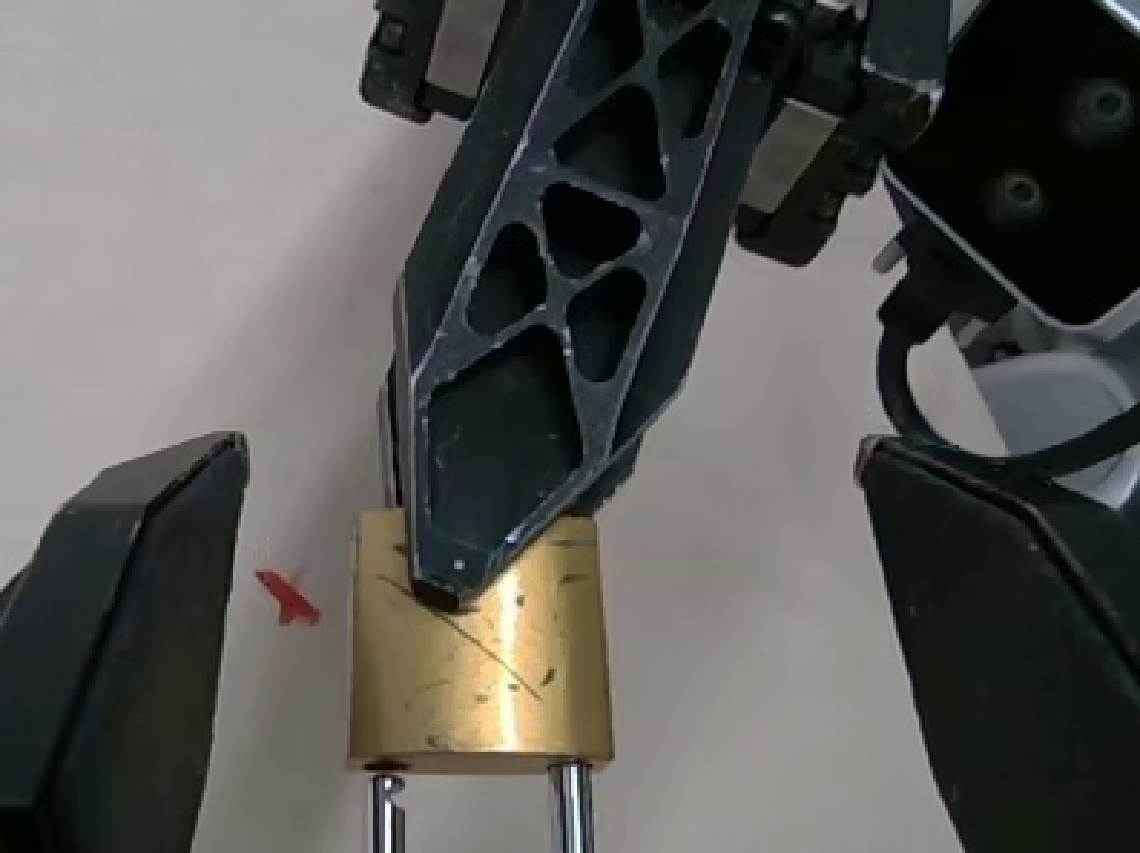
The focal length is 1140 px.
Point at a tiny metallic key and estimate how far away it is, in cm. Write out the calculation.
Pixel: (489, 687)
Edge pixels: (371, 786), (587, 786)
Apparent span = 587 − 371 = 216 px
True span ≈ 1.8 cm
Depth = focal length × true span / apparent span = 1140 × 1.8 / 216 = 9.5 cm
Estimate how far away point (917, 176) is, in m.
0.154
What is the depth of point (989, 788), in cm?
8.1
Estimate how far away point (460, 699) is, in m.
0.088
